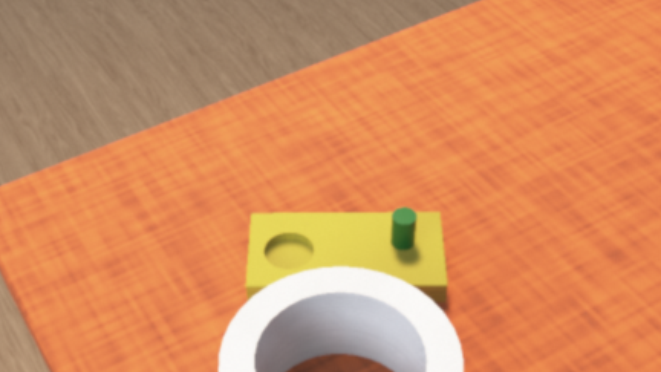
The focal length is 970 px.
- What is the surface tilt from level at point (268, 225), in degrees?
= 0
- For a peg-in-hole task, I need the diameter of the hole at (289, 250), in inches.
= 1.1
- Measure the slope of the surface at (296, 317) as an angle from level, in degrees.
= 90
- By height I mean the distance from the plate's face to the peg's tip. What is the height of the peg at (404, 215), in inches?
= 0.8
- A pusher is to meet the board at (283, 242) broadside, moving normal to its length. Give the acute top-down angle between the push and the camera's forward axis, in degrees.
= 0
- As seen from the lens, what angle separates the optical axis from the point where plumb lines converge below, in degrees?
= 47
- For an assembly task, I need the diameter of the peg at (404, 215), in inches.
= 0.5
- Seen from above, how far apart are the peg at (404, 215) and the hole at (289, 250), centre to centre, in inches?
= 2.4
